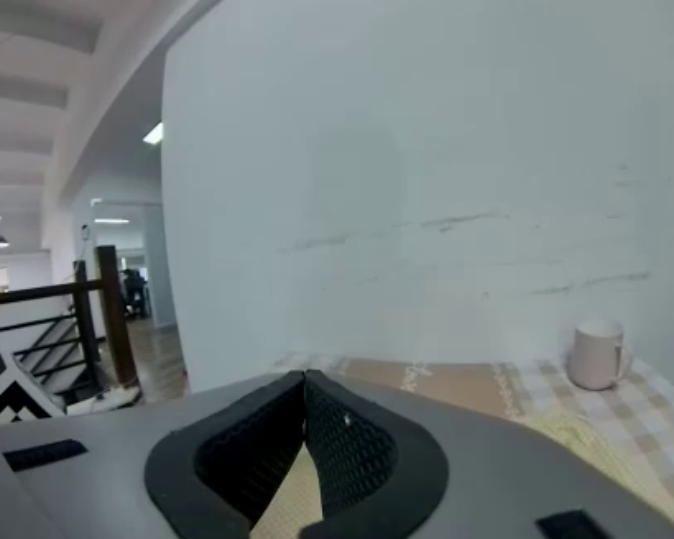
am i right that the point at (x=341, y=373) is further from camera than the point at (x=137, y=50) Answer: No.
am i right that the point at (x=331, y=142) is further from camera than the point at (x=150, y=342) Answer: No.
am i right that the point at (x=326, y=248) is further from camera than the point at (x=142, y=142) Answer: No.
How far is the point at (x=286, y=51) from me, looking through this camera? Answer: 0.55 m.
